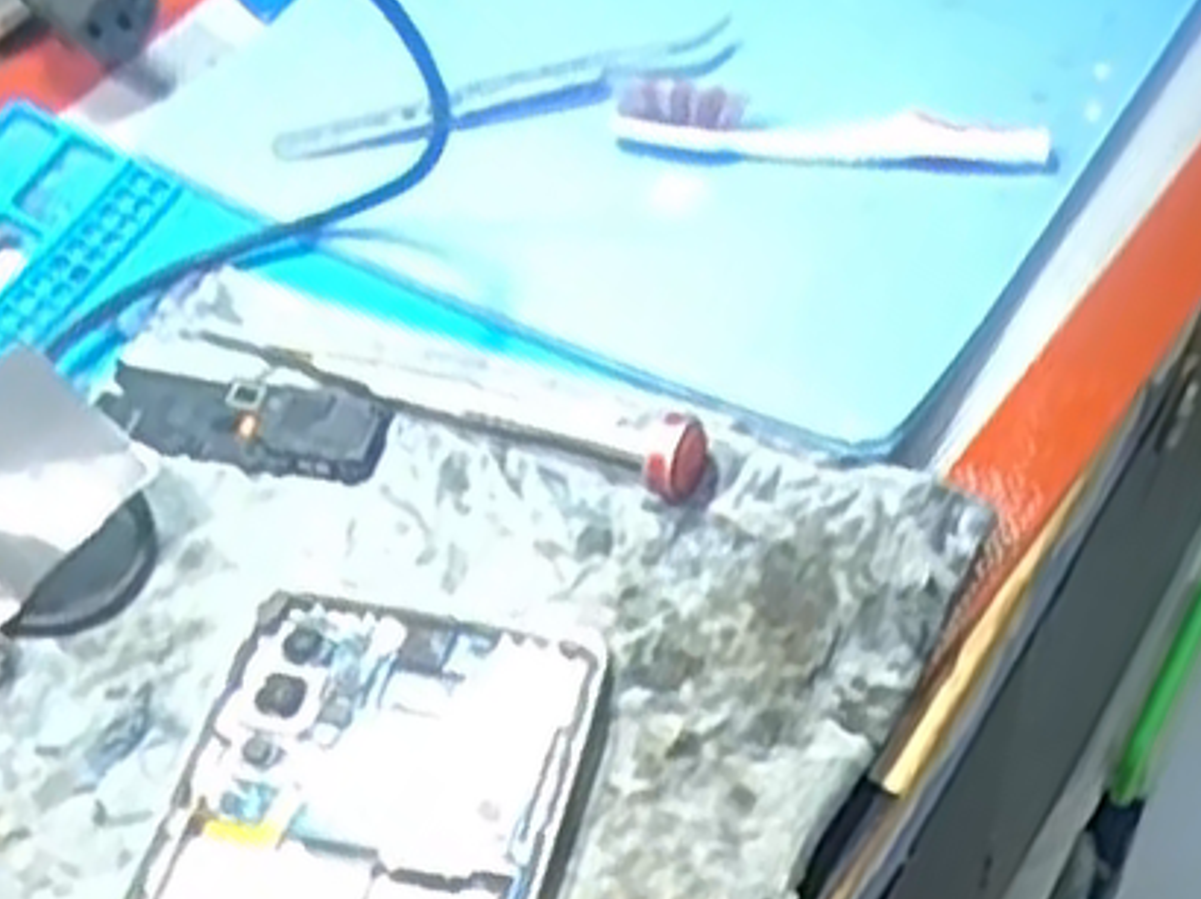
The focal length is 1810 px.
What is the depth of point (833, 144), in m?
0.426
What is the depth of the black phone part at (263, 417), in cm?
39.7
